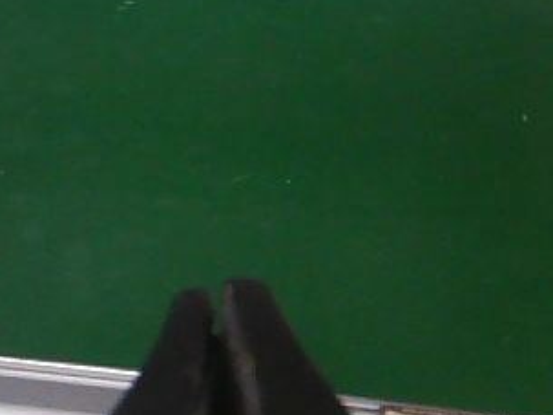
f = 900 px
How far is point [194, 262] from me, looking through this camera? around 27.6 centimeters
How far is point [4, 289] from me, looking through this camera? around 27.3 centimeters
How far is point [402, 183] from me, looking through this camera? around 28.5 centimeters
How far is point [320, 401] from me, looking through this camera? around 8.8 centimeters
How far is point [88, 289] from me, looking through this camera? around 27.3 centimeters
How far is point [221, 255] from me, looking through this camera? around 27.6 centimeters
